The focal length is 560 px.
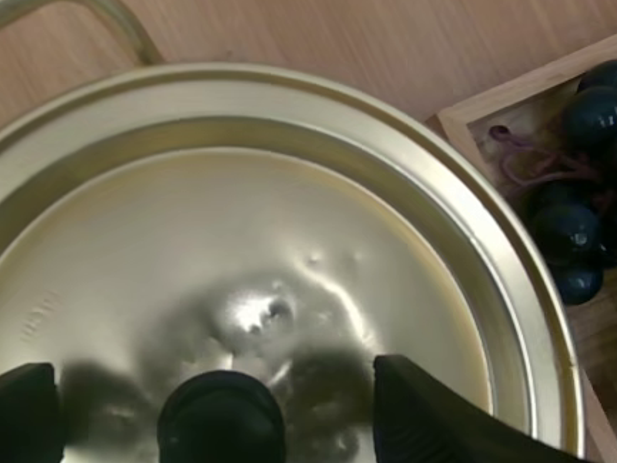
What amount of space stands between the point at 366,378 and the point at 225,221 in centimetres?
5.0

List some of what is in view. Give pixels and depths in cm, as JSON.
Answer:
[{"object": "lid", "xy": [244, 240], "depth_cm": 13.1}, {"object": "knob", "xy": [224, 445], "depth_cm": 9.7}, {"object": "pot", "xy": [16, 3], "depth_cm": 11.5}]

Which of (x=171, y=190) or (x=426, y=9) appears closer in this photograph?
(x=171, y=190)

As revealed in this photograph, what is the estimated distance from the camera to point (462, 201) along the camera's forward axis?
14.0 centimetres

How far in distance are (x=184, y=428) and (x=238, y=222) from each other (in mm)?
51

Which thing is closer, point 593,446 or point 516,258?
point 516,258

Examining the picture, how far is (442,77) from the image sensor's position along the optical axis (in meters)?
0.226

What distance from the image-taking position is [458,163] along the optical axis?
5.42 inches

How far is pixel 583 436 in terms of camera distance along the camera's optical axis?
134mm

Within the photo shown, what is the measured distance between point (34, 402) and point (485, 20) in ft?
0.705

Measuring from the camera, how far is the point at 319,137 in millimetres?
137

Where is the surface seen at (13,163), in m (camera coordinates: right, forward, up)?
(-0.065, 0.120, 0.015)

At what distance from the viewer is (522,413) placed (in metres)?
0.137

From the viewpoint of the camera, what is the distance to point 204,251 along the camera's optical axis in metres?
0.128

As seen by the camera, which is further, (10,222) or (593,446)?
(593,446)

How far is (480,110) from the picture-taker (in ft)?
0.655

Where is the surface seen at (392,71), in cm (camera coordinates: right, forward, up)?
(3.3, 22.4, 6.3)
